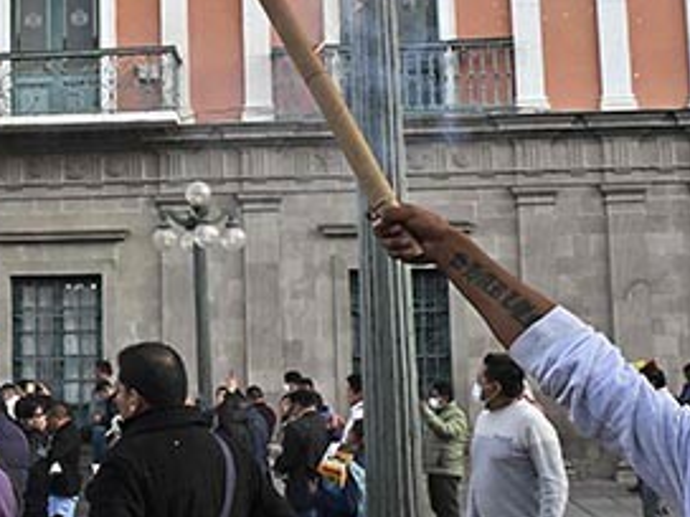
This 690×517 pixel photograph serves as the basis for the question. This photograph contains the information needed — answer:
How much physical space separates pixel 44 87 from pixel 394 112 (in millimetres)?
13282

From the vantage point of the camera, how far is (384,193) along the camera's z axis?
3.10 metres

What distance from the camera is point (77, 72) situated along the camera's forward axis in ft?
60.9

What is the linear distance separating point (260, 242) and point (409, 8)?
12.5 ft

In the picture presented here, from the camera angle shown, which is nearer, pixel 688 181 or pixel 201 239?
pixel 201 239

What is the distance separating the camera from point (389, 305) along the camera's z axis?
5.87 m

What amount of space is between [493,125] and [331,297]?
10.1 ft

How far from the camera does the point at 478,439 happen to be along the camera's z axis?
25.2 ft

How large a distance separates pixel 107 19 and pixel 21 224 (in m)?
3.10

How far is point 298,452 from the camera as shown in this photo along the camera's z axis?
36.9ft

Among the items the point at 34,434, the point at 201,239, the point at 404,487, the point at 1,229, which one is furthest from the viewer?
the point at 1,229

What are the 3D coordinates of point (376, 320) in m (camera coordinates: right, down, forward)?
(0.12, 0.25, 5.89)

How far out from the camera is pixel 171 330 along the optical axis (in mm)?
18282

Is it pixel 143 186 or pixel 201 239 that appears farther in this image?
pixel 143 186

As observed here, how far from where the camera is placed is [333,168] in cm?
1845

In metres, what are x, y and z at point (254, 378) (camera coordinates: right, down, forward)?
(-1.17, 1.54, 18.17)

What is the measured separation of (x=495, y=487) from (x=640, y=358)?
1116 cm

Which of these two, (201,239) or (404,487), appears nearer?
(404,487)

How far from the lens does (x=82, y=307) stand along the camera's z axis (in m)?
18.6

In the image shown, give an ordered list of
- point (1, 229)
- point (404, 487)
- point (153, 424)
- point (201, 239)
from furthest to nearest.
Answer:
point (1, 229), point (201, 239), point (404, 487), point (153, 424)

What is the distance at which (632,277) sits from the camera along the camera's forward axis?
18.7 m

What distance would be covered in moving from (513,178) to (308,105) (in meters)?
2.81

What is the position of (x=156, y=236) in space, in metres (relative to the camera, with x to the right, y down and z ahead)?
(-2.21, -0.24, 16.34)
